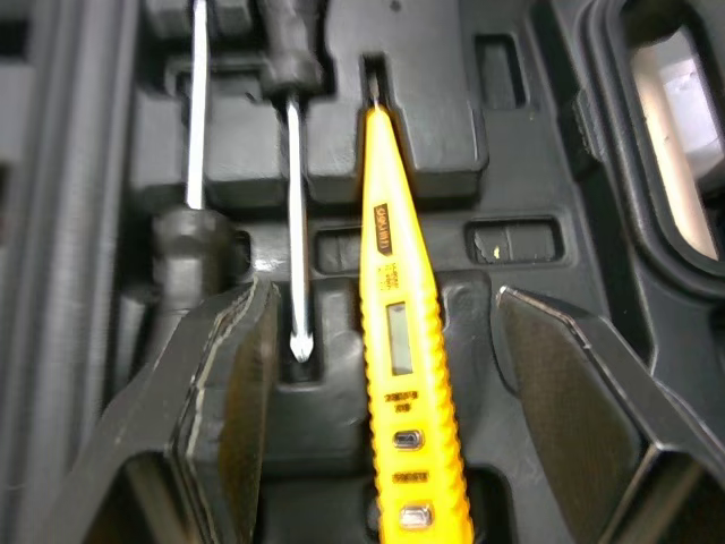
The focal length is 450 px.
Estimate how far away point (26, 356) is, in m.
0.101
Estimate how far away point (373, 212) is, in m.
0.117
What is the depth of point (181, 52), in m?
0.137
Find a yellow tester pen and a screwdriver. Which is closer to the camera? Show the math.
Yellow tester pen: pixel (419, 465), depth ≈ 9.6 cm
Screwdriver: pixel (292, 68), depth ≈ 12.4 cm
Compare the depths: 9.6 < 12.4
Closer to the camera: yellow tester pen
